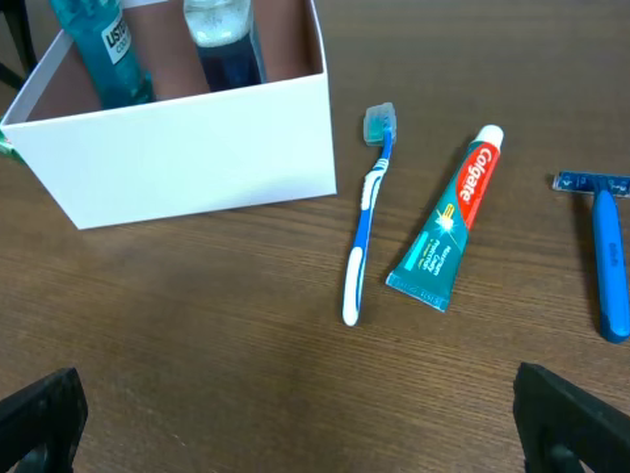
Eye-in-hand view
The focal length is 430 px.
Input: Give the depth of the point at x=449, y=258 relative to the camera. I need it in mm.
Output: 244 millimeters
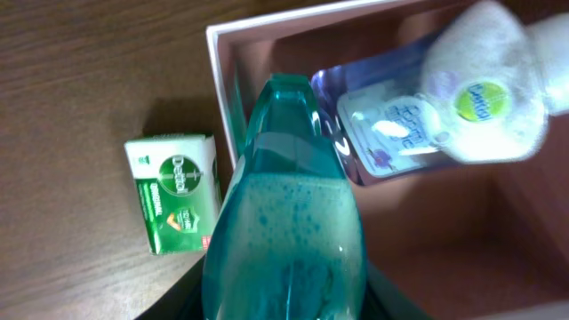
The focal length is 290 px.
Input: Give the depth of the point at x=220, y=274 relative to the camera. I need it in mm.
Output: 63 millimeters
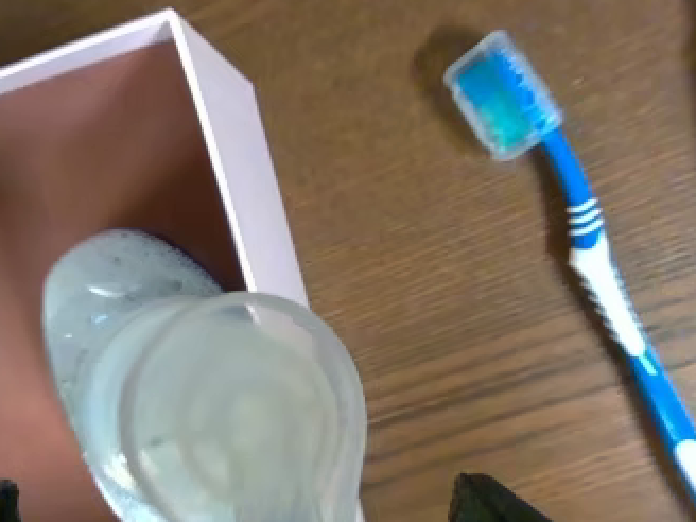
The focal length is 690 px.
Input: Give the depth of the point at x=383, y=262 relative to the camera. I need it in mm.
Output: 245 millimeters
